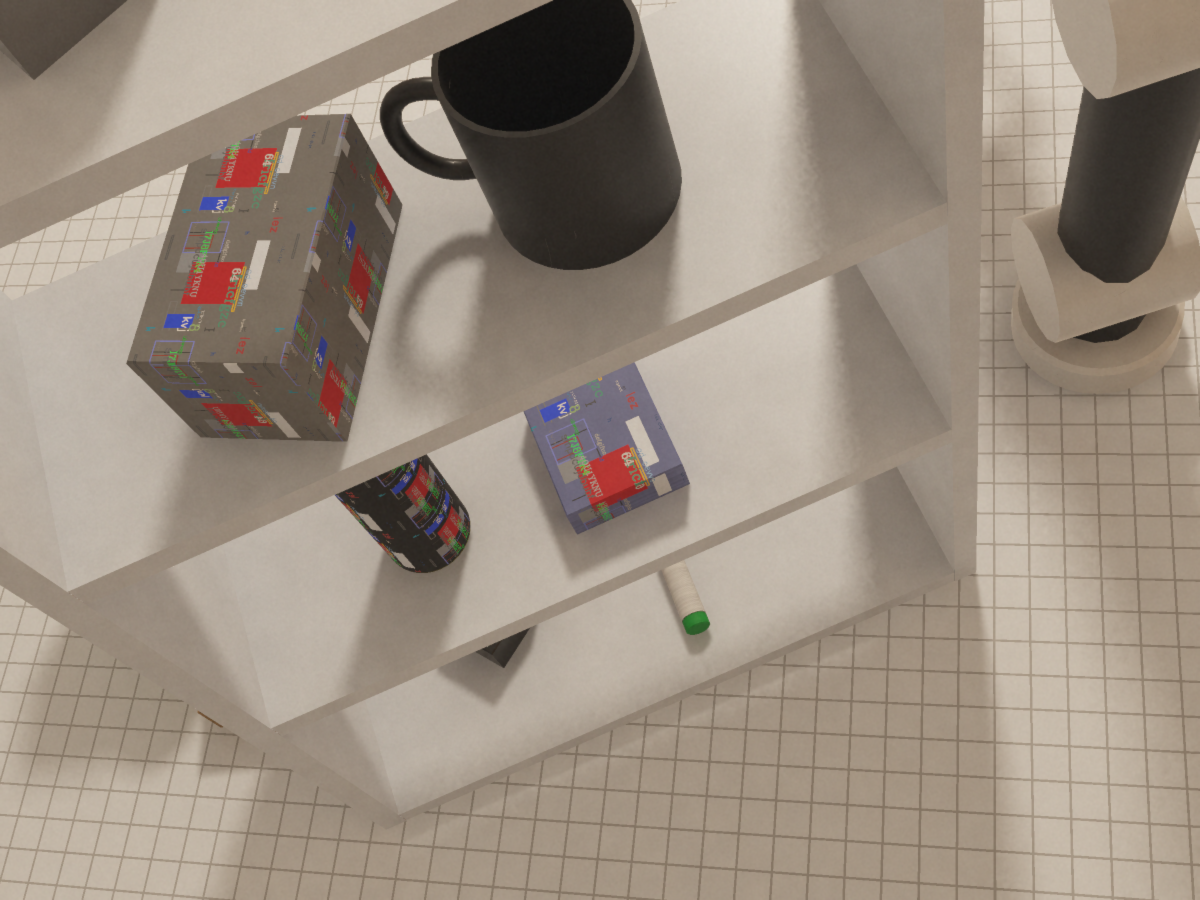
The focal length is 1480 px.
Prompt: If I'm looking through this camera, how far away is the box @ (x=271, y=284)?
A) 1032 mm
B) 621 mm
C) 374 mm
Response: B) 621 mm

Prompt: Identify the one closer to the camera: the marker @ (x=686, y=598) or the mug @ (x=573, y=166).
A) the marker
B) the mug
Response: B) the mug

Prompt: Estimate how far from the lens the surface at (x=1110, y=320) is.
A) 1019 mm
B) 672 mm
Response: A) 1019 mm

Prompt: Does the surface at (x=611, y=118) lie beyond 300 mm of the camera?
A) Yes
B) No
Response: A) Yes

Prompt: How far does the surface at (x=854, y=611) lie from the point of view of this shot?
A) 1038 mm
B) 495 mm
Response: A) 1038 mm

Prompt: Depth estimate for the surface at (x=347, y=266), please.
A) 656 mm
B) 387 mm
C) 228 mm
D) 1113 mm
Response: A) 656 mm

